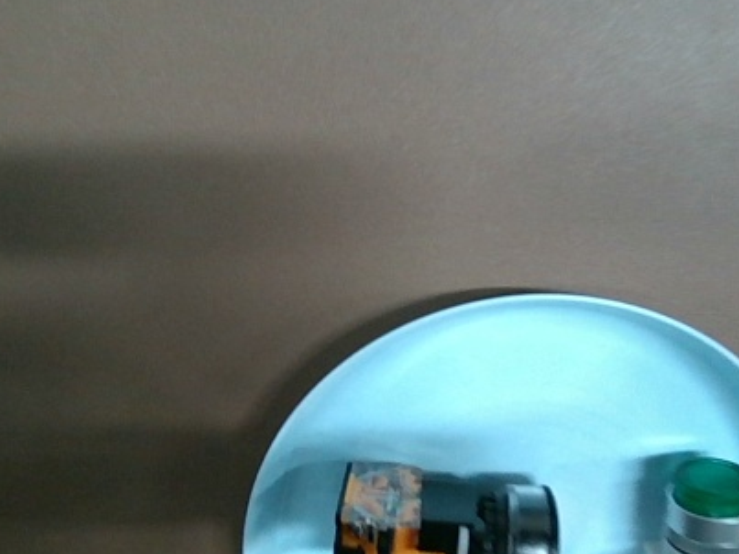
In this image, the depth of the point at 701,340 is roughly 200 millimetres.
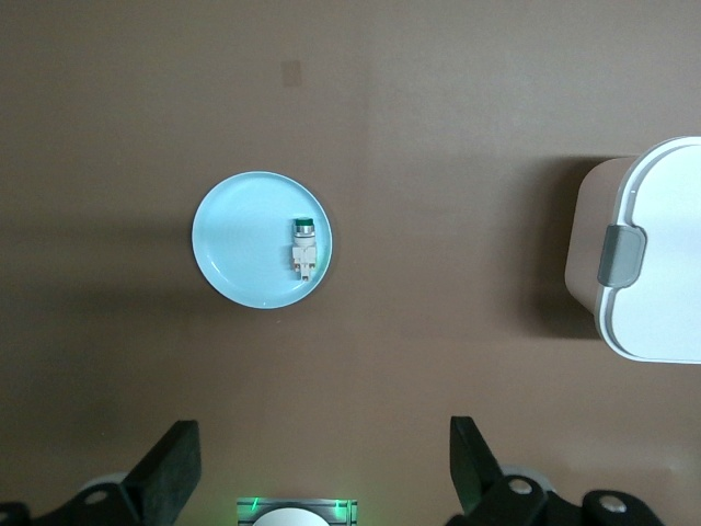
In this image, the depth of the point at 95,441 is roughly 660 millimetres.
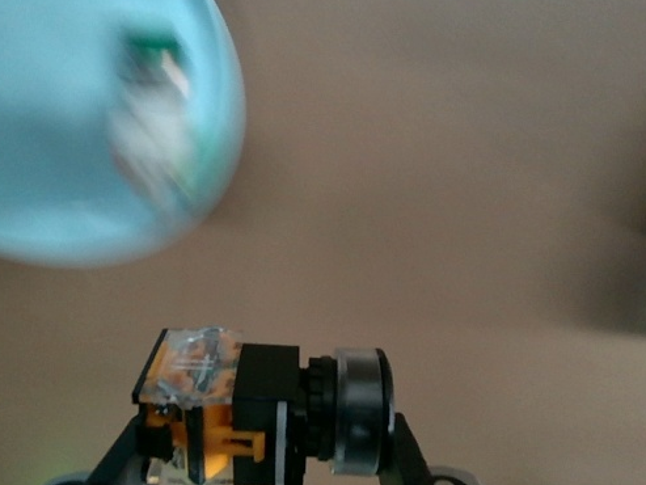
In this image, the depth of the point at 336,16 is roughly 236 millimetres.
